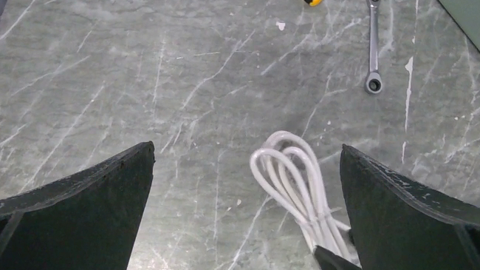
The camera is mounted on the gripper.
**Seen from the camera, would moving leftward make the gripper's sideways miss of the wrench at (374, 80) worse?**
Yes.

**To get the wrench at (374, 80) out of the picture by the shortest sideways route, do I slide it right or left?**
Right.

